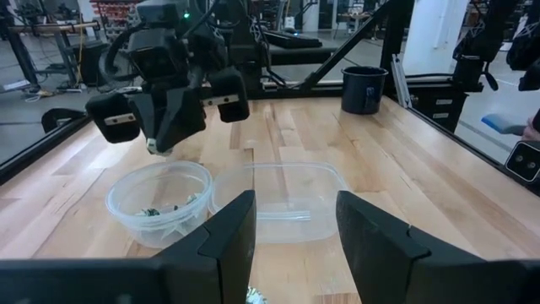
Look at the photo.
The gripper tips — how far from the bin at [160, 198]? The bin is 13.5 inches away.
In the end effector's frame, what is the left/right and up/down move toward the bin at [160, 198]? It's 6.9 inches to the left and 5.6 inches down.
